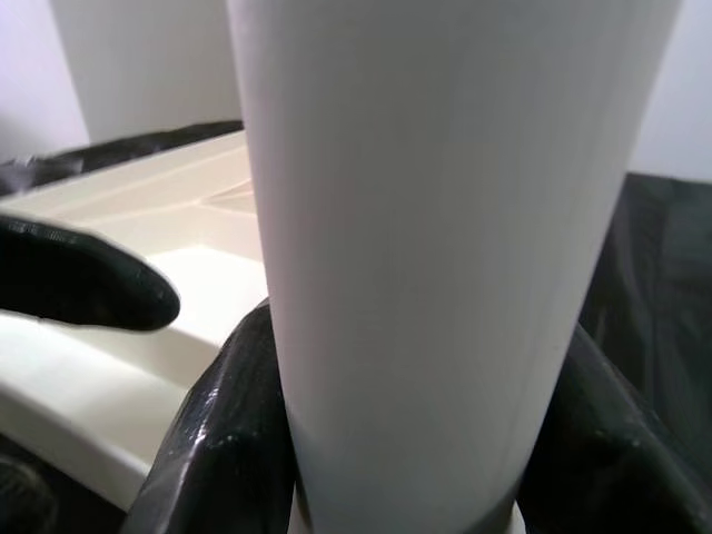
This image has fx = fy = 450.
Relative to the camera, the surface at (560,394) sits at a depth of 59 mm.
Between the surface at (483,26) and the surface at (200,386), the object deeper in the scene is the surface at (200,386).
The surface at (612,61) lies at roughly 44 mm from the camera.
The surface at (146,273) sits 130 mm from the camera.
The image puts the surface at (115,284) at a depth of 126 mm.
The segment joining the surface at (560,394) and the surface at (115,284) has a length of 116 mm.
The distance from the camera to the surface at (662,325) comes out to 207 mm.
